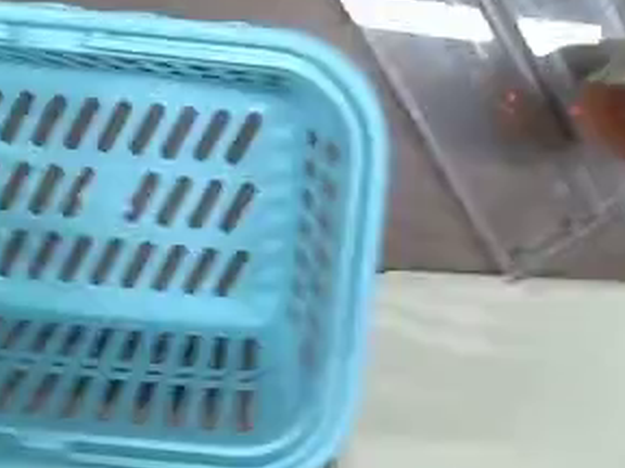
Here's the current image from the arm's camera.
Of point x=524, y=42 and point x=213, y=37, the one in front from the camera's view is point x=213, y=37.
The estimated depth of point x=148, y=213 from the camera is 57 centimetres.
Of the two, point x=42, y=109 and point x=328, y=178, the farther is point x=42, y=109.
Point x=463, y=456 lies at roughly 62 centimetres from the camera.
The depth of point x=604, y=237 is 59 centimetres.
